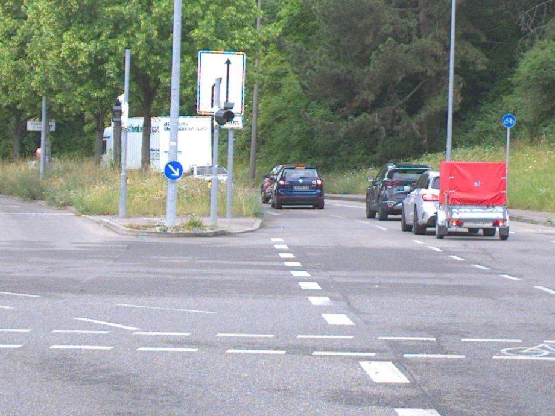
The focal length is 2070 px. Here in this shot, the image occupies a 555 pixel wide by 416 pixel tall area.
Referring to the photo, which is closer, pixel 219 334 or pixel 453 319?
pixel 219 334

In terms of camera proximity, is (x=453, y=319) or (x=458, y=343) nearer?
(x=458, y=343)

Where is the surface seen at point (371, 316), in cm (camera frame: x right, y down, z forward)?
(95, 109, 2083)

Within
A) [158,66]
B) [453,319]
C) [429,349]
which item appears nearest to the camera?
[429,349]

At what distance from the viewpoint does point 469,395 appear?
13.4 metres

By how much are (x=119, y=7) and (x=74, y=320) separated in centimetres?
4272

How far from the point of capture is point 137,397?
12.9 metres

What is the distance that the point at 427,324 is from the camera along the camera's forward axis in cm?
1954

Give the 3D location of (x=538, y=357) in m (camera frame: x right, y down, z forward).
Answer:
(2.04, 1.17, 16.21)

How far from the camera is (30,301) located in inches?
875

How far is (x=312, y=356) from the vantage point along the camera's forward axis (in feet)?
52.7

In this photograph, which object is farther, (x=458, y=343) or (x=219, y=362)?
(x=458, y=343)

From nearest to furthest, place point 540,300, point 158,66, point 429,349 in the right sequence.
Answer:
point 429,349
point 540,300
point 158,66

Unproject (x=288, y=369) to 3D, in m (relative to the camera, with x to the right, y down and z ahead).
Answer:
(0.08, 1.16, 14.94)

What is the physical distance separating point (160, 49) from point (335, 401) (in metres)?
48.4

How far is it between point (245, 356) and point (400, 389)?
2.48 metres

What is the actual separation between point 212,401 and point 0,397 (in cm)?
137

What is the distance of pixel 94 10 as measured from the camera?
61325 mm

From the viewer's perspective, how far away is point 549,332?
62.2 feet

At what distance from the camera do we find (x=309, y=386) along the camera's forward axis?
13.8 meters

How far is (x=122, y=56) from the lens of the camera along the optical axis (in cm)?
6084

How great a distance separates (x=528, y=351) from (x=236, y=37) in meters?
45.9

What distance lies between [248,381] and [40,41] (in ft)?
209
